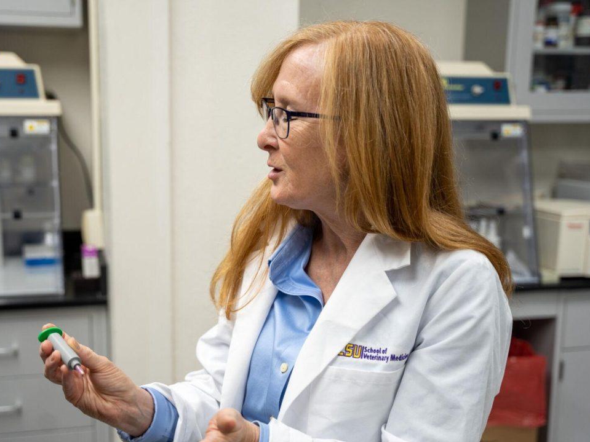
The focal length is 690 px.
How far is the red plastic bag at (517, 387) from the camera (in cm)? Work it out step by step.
Opposite edges: (523, 339), (498, 426)
Real size ~ 32.0 cm
Size in the image = sqrt((523 - 498)**2 + (426 - 339)**2) = 91 px
Distance = focal length * real size / size in the image = 690 * 32.0 / 91 = 242.6 cm
